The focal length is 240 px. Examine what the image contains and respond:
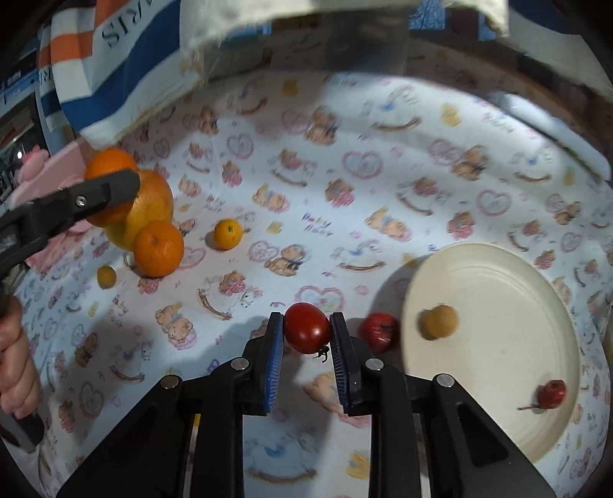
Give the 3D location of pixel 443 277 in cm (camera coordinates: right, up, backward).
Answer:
(10.9, -1.5, -16.5)

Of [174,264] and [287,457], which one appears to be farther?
[174,264]

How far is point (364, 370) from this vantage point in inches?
3.02

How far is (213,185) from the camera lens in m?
0.278

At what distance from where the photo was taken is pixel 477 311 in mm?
149

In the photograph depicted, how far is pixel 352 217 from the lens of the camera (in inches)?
9.26

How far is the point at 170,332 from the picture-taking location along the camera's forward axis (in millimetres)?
152

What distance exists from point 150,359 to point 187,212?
18.4 centimetres

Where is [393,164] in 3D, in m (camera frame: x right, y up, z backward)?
(0.075, 0.081, -0.182)

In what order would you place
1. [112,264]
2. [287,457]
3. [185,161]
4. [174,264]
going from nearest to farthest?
[287,457]
[174,264]
[112,264]
[185,161]

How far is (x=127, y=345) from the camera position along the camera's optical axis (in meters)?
0.140

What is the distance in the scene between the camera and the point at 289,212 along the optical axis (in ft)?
0.818

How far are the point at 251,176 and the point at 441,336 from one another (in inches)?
9.62

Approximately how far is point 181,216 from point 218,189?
5.9 cm

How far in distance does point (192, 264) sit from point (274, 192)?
0.120 m

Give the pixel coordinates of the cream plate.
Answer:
[510,344]

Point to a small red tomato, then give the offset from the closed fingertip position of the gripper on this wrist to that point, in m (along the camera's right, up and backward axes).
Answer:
(306, 326), offset (-0.001, 0.004, 0.019)

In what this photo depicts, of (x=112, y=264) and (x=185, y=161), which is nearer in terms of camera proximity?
(x=112, y=264)

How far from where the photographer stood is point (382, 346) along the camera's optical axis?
13.0cm

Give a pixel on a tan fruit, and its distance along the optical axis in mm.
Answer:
(438, 320), 132 mm
